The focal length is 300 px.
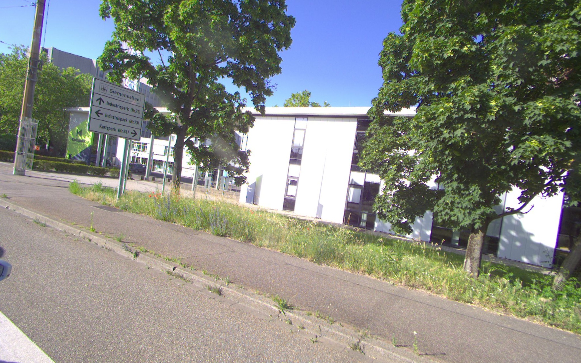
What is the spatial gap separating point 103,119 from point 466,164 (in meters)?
11.3

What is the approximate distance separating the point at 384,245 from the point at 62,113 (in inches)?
1996

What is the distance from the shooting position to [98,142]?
161 feet

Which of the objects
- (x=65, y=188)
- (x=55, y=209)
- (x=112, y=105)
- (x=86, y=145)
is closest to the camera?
(x=55, y=209)

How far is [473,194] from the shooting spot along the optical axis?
750 centimetres

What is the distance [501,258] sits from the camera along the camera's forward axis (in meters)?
17.0

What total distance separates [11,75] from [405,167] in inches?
2281

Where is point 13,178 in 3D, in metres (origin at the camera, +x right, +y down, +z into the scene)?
(-15.28, -0.59, 16.41)

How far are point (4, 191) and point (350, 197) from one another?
1850cm

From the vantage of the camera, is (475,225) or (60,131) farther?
(60,131)

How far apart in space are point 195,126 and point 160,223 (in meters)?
6.36

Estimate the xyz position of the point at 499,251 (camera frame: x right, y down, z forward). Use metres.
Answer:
(11.92, 3.40, 17.15)

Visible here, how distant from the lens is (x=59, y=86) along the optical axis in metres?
46.3

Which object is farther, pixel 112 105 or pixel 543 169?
pixel 112 105

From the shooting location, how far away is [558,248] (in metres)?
16.0

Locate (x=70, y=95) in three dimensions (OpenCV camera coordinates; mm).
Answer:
(-32854, -13457, 44321)

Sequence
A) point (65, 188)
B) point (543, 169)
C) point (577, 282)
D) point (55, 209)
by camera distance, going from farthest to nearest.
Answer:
1. point (65, 188)
2. point (55, 209)
3. point (577, 282)
4. point (543, 169)

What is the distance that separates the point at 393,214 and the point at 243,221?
437 centimetres

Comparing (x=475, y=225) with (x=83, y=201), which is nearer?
(x=475, y=225)

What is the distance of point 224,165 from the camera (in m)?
14.4

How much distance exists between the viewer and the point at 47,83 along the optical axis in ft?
157

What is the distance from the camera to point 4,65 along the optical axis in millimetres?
42364

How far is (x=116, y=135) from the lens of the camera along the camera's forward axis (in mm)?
11037
